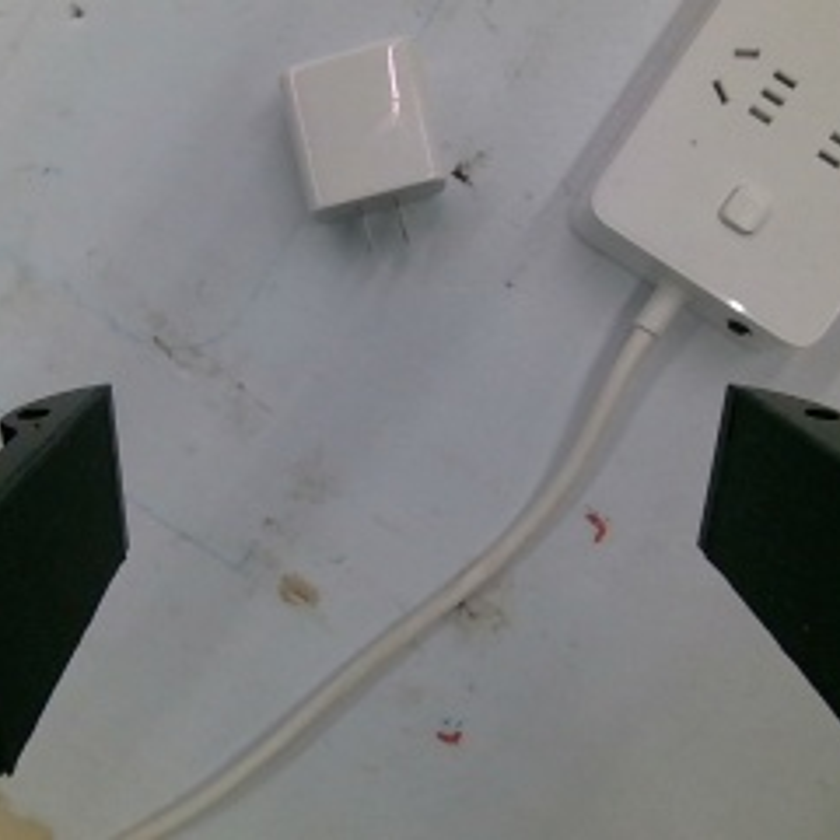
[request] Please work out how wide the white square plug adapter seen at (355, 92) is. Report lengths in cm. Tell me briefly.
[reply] About 4.3cm across.
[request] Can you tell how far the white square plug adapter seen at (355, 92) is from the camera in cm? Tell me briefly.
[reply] Roughly 24.3cm.
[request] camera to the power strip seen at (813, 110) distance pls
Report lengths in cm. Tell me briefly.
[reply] 23.2cm from the camera.
